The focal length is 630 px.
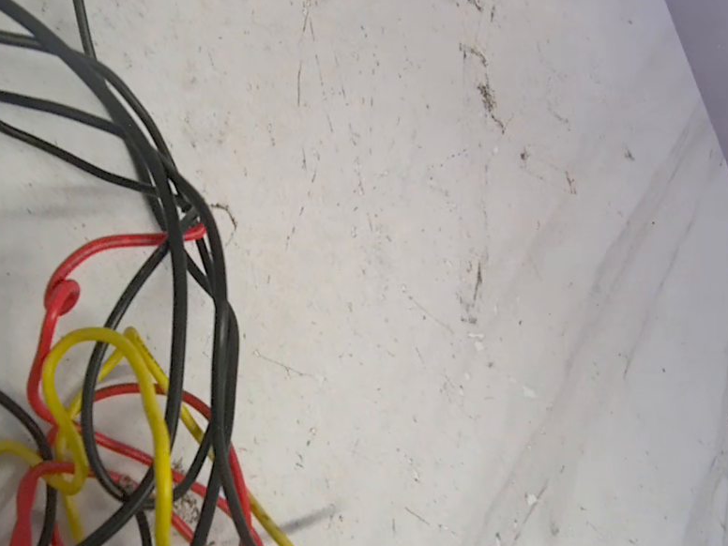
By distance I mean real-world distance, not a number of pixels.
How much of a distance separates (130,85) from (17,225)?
0.07 metres

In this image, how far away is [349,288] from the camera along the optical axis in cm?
25.0

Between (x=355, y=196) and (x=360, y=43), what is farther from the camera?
(x=360, y=43)

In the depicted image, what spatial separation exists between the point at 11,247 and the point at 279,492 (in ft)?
0.35

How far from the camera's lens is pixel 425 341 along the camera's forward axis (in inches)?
10.71

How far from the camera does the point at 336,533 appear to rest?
206 mm

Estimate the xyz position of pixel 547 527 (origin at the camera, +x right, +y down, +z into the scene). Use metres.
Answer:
(0.075, 0.103, 0.290)

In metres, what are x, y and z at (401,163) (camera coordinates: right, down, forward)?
(0.012, -0.044, 0.301)

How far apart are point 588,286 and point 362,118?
0.558 ft

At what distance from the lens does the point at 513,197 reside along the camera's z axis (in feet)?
1.19

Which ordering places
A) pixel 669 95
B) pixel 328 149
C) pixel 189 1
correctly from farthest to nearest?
pixel 669 95 > pixel 328 149 > pixel 189 1

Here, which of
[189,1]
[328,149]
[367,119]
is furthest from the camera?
[367,119]

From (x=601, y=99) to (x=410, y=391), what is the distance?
0.31 m

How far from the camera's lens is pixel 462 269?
0.31m

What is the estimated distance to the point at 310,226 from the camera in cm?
24.5

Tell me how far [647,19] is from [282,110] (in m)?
0.46

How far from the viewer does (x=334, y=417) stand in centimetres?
22.2

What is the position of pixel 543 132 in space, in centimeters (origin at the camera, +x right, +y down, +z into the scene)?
(9.4, -7.1, 41.2)

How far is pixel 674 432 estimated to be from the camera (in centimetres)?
40.6

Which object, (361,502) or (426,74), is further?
(426,74)

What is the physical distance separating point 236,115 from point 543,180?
21.0 cm

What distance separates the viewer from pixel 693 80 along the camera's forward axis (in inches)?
25.66

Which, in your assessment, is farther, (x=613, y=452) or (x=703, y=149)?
(x=703, y=149)
